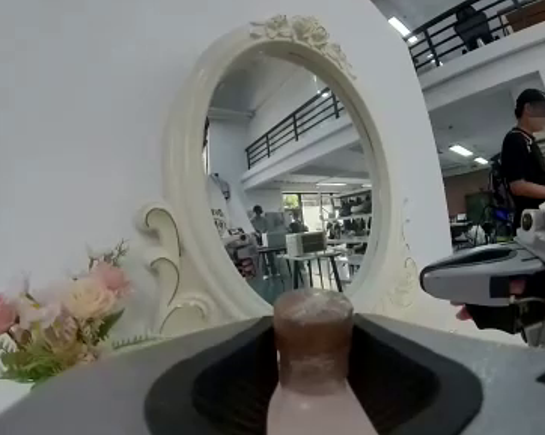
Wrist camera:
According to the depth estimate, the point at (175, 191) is 0.297 metres from the camera.
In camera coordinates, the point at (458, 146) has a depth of 3.528 metres.
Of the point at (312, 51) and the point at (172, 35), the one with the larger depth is the point at (312, 51).
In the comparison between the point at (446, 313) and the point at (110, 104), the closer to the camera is the point at (110, 104).
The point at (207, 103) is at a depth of 0.322 metres.
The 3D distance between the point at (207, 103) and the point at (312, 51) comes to 0.321 metres.
